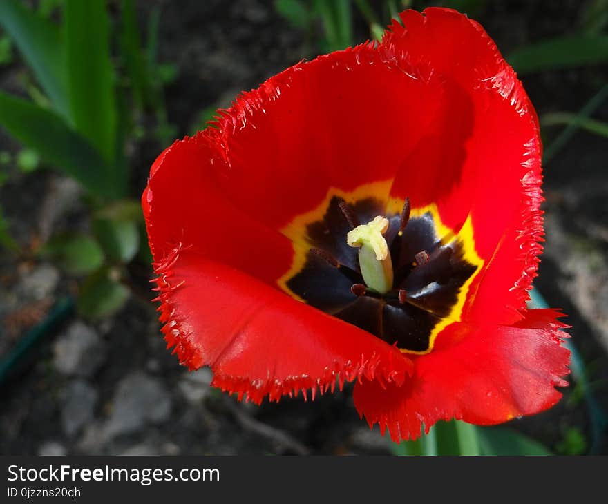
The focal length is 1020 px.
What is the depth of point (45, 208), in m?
0.381
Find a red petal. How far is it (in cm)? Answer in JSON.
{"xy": [476, 157], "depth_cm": 21.5}
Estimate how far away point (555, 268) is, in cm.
37.2
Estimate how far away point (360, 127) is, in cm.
22.4
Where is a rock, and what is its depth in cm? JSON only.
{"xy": [138, 404], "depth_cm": 34.6}
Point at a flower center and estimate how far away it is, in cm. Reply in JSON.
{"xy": [385, 269], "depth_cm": 22.5}
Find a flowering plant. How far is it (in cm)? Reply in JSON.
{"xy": [367, 233], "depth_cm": 21.8}
